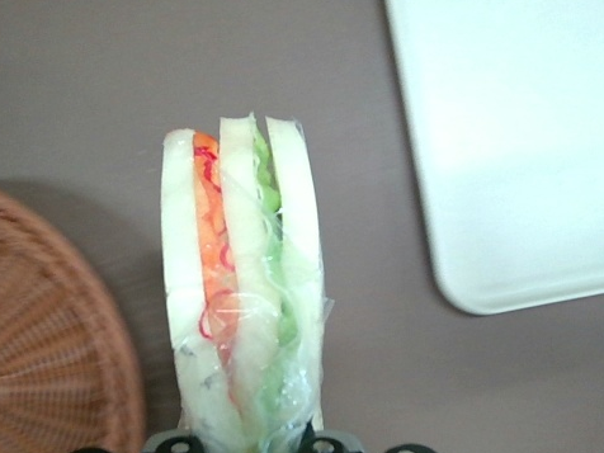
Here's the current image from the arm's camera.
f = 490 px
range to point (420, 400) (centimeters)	33.2
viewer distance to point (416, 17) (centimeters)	33.6
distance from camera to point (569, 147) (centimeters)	33.1
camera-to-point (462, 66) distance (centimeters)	33.4
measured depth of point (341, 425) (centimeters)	33.3
